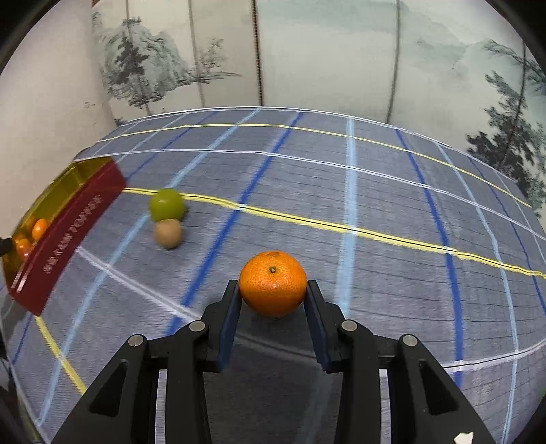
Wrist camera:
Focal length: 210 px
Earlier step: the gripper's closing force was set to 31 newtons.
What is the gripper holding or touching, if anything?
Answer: It has a round orange fruit between its two black fingers.
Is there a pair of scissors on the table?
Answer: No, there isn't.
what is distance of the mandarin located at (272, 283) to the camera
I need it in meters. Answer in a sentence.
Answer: The distance from the camera to the mandarin located at (272, 283) is 0.105 meters.
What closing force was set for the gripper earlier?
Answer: The closing force was set to 31 newtons.
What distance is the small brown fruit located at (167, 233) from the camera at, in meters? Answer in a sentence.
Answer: From the lens, the small brown fruit located at (167, 233) is about 0.157 meters away.
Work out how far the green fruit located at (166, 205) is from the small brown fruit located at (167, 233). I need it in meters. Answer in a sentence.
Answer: As the crow flies, the green fruit located at (166, 205) to the small brown fruit located at (167, 233) is 0.028 meters.
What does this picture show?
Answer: A black gripper is at a round orange fruit over a table with a dark plaid cloth, with a green fruit, a brown fruit and a dark red container of orange fruit to the left.
